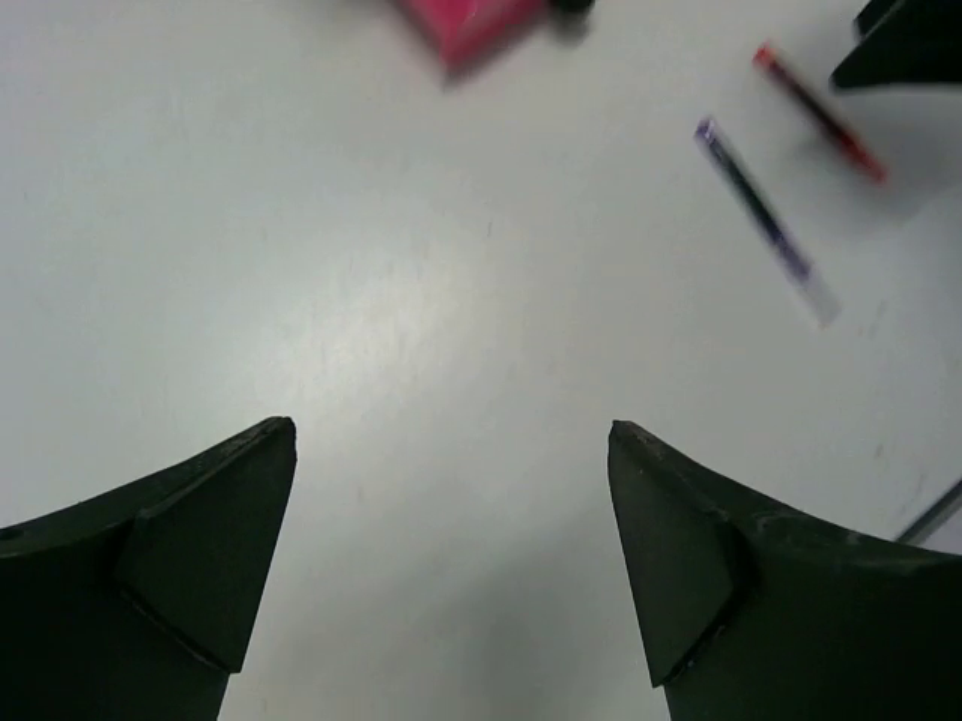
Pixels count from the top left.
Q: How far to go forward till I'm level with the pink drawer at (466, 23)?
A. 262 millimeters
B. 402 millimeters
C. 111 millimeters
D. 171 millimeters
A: A
